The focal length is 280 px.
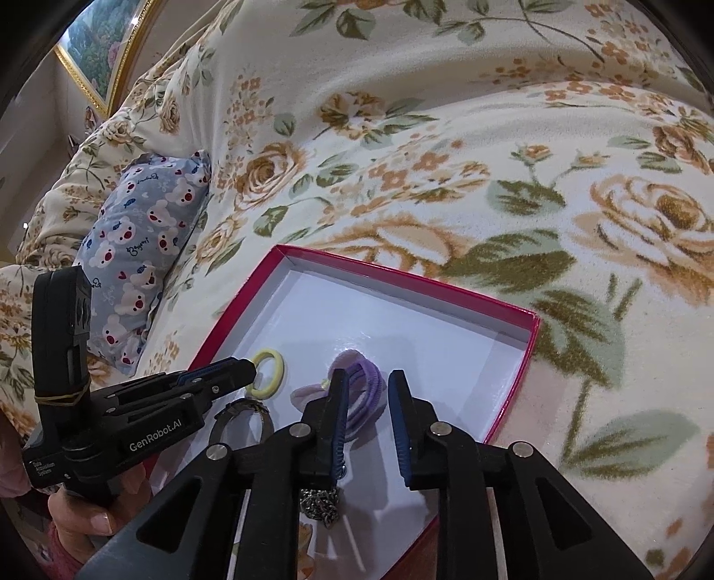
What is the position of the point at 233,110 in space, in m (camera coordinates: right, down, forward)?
(-0.249, -0.376, 0.386)

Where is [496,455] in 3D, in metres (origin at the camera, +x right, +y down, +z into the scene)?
(0.042, 0.047, 0.069)

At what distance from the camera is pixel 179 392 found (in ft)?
0.397

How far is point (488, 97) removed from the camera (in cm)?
24.8

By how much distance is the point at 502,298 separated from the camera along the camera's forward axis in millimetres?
148

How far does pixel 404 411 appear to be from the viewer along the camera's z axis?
8.8cm

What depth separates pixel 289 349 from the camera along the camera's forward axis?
0.644 feet

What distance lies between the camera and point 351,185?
12.07 inches

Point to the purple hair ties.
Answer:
[363, 379]

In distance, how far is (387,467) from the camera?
12.2 cm

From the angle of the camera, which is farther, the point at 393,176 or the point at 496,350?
the point at 393,176

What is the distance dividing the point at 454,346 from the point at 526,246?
0.083 m

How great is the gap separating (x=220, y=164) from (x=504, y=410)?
2.087ft

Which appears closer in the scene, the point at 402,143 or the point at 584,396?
the point at 584,396

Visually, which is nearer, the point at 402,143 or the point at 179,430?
the point at 179,430

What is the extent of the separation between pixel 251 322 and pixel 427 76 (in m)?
0.371

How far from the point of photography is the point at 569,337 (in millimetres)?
113

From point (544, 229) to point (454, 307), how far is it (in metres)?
0.089
